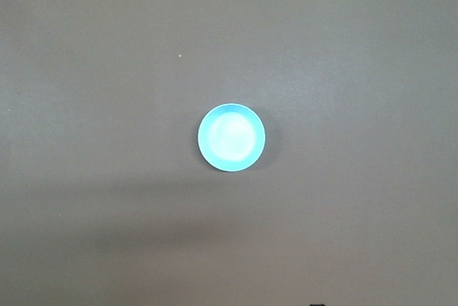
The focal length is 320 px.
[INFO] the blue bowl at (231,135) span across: 0.12 meters
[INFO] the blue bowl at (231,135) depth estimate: 0.60 meters
